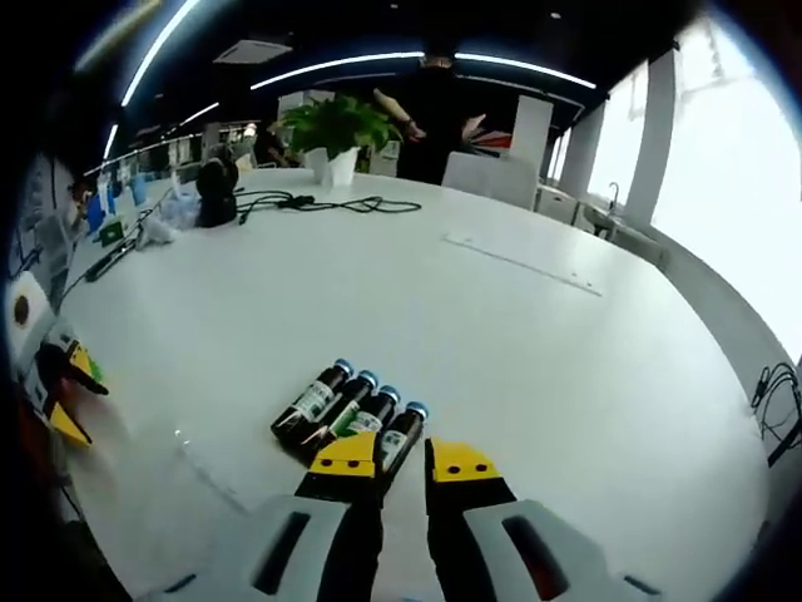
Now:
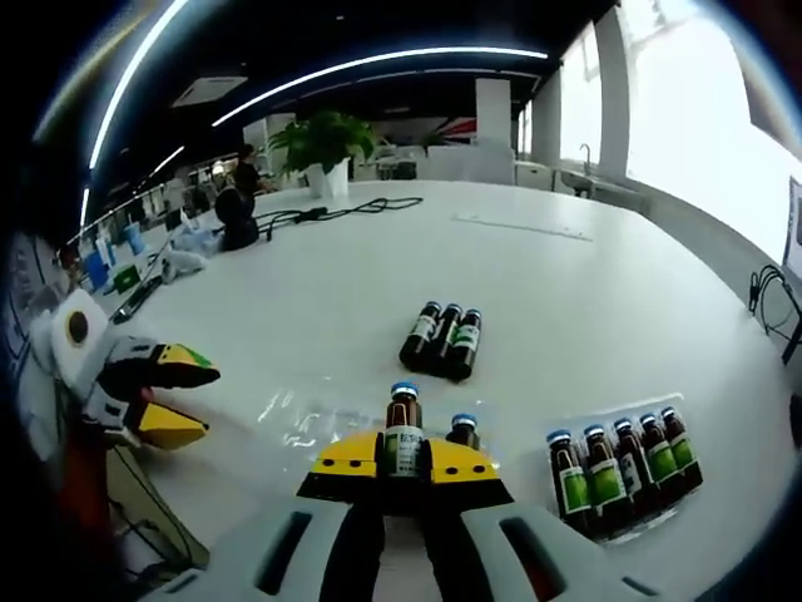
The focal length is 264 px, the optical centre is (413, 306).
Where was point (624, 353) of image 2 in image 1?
[588, 483]
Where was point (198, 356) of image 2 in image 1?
[95, 368]
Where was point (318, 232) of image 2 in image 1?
[295, 224]
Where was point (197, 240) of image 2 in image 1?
[180, 208]
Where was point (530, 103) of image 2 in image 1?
[569, 131]
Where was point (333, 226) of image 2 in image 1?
[313, 219]
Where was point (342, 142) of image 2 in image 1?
[351, 130]
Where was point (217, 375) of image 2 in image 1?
[106, 392]
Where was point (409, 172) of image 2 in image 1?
[432, 174]
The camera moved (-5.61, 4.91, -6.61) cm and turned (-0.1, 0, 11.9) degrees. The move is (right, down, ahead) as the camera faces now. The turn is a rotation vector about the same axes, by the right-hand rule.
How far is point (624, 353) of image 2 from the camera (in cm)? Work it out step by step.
In image 1: (588, 483)
Lens distortion: too large to triangulate
Depth by eye ≈ 18.4 cm
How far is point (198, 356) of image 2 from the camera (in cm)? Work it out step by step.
In image 1: (95, 368)
Lens distortion: too large to triangulate
Depth by eye ≈ 13.2 cm
